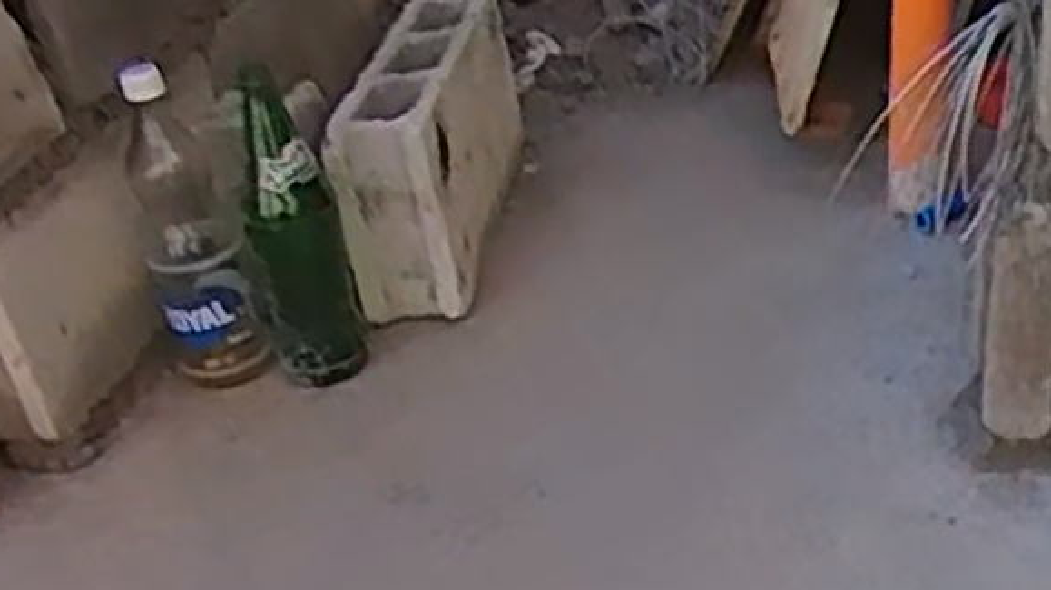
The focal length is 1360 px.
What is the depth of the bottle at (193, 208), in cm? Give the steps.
Edge pixels: (137, 58), (234, 385)
True size ≈ 30.1 cm
Apparent size = √((234 - 137)² + (385 - 58)²) = 341 px
Distance = focal length · true size / apparent size = 1360 · 30.1 / 341 = 120.0 cm
